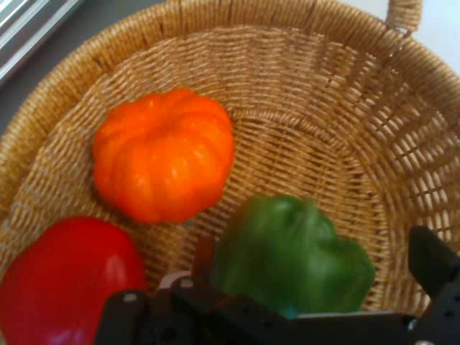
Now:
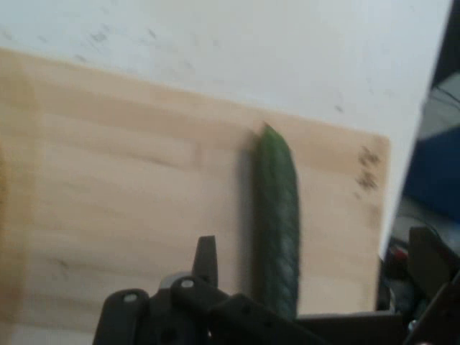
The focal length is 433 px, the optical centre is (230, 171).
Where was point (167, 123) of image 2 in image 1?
out of view
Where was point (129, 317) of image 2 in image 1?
on the gripper
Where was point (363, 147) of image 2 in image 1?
out of view
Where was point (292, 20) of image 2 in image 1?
out of view
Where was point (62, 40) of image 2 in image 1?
out of view
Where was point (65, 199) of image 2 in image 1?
out of view
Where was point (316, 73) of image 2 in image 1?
out of view
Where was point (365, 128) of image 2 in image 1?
out of view
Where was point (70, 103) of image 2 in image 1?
out of view
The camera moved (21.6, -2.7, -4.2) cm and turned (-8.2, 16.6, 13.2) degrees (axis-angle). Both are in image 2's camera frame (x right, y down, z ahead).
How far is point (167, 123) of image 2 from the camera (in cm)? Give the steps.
Match in image 1: out of view, so can't triangulate
Depth by eye: about 37.5 cm
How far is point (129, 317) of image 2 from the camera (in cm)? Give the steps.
Match in image 1: it moves with the camera, so can't triangulate
Depth by eye: about 11.0 cm
